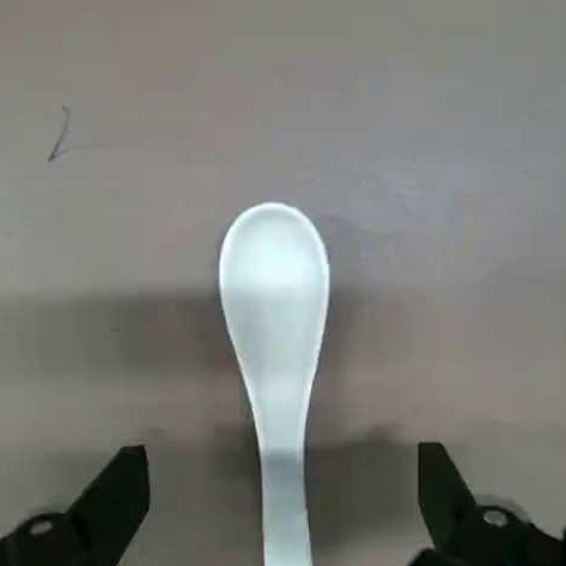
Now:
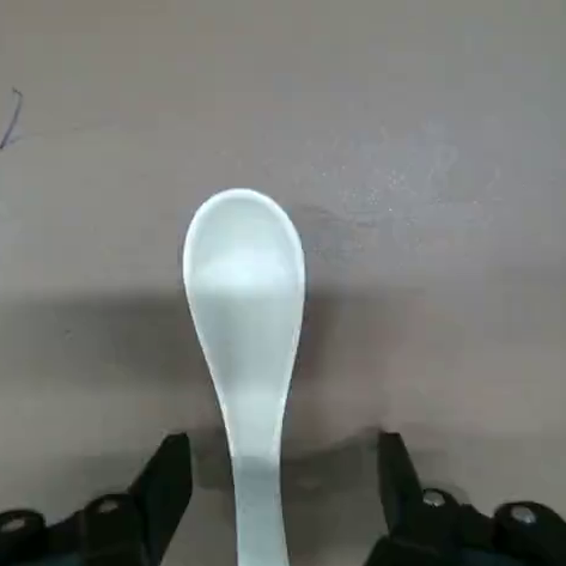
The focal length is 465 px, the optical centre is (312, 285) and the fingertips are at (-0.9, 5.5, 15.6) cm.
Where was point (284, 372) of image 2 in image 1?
[310, 368]
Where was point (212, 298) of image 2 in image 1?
[243, 302]
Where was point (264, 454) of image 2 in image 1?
[289, 445]
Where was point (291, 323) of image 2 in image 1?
[317, 323]
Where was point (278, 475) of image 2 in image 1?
[303, 464]
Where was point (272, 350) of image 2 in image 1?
[299, 347]
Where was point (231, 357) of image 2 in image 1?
[260, 354]
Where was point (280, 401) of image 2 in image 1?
[306, 395]
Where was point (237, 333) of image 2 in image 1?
[266, 332]
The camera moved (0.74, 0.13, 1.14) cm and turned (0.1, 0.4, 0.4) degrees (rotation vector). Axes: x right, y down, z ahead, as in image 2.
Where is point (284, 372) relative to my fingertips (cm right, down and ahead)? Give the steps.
Same point in image 1: (310, 368)
Lens distortion: small
With the camera's turn undone = (310, 368) rotated by (-0.1, -0.4, -0.4) degrees = (307, 369)
Parallax in x = 307 - 284 = 23 px
Pixels from centre = 307 - 312 = -5 px
Depth = (focal length * move right - pixels from centre * move ahead) / parallax = (465 * 0.74 - (-5) * 1.14) / 23 = (344.1 - (-5.7)) / 23 = 349.8 / 23 = 15.2 cm
Right of the camera = (x - centre x) * depth / focal length = (284 - 312) * 15.2 / 465 = -0.9 cm
Down from the camera = (y - centre y) * depth / focal length = (372 - 285) * 15.2 / 465 = 2.8 cm
From the fingertips = (right, down, depth) - fingertips = (-0.9, 2.8, 15.2) - (-0.9, 5.5, 15.6) = (0.0, -2.7, -0.4) cm
If I closed now, would that point be between the fingertips? no
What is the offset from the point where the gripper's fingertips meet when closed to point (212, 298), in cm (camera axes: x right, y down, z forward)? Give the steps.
Same point in image 1: (243, 302)
Lens distortion: small
With the camera's turn undone = (243, 302) rotated by (-0.1, -0.4, -0.4) degrees = (240, 303)
Parallax in x = 240 - 212 = 28 px
Pixels from centre = 240 - 312 = -72 px
Depth = (focal length * move right - pixels from centre * move ahead) / parallax = (465 * 0.74 - (-72) * 1.14) / 28 = (344.1 - (-82.08)) / 28 = 426.18 / 28 = 15.2 cm
Right of the camera = (x - centre x) * depth / focal length = (212 - 312) * 15.2 / 465 = -3.3 cm
Down from the camera = (y - centre y) * depth / focal length = (298 - 285) * 15.2 / 465 = 0.4 cm
From the fingertips = (right, down, depth) - fingertips = (-3.3, 0.4, 15.2) - (-0.9, 5.5, 15.6) = (-2.4, -5.1, -0.4) cm
If I closed now, would that point be between the fingertips? no
